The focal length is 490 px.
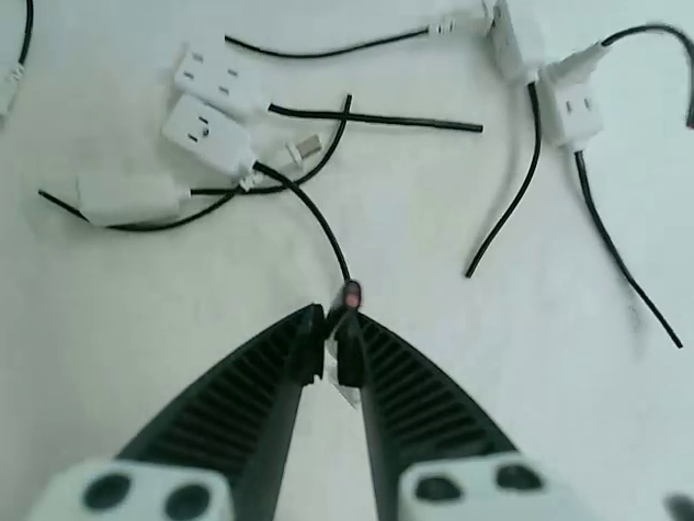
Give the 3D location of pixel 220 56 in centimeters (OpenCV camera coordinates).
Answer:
(-8.0, -12.9, 31.7)

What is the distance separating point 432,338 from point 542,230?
9.8 centimetres

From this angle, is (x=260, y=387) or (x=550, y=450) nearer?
(x=260, y=387)

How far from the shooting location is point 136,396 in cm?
28.7

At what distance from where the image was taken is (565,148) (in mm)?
318

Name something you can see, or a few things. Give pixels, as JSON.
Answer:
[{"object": "black cord", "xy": [323, 221]}]

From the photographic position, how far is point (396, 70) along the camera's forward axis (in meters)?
0.322

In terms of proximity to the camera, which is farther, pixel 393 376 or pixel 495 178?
pixel 495 178

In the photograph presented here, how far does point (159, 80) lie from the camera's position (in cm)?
31.6

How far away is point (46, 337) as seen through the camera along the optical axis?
11.43 inches

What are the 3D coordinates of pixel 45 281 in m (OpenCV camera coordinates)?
(-0.176, 0.012, 0.295)

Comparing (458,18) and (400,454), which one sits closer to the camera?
(400,454)

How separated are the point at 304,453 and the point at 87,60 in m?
0.277

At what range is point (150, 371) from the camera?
0.289 m

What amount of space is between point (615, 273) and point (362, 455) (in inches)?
7.53

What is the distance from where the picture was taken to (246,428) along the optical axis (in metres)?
0.091

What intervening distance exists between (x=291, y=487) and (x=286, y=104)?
0.756 ft

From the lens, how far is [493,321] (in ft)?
0.981
